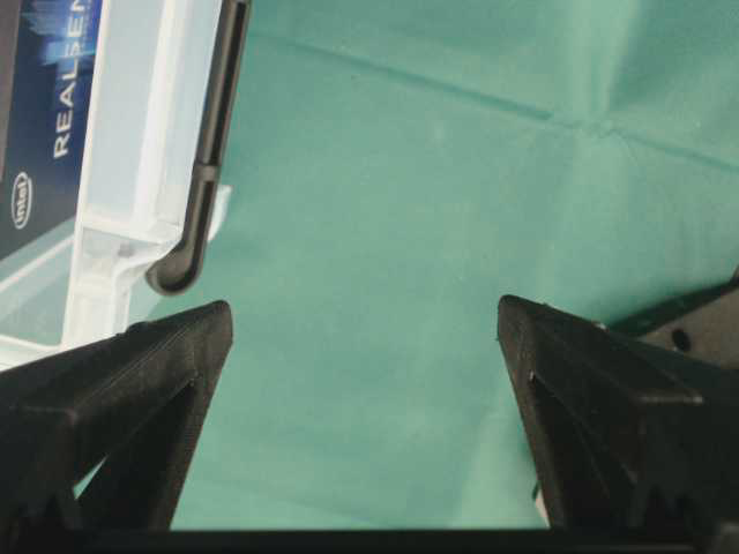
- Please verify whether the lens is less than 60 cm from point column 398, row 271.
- Yes
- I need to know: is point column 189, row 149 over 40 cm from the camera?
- No
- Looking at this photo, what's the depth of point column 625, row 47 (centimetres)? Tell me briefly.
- Somewhere near 33.5 cm.
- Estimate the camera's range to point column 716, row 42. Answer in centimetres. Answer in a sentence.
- I'd estimate 33.1 cm.
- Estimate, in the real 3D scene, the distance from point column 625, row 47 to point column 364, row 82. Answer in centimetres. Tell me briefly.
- Estimated: 11.8 cm.
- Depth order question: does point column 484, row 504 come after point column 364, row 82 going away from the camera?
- Yes
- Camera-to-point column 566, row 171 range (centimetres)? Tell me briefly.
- Close to 35.5 cm.
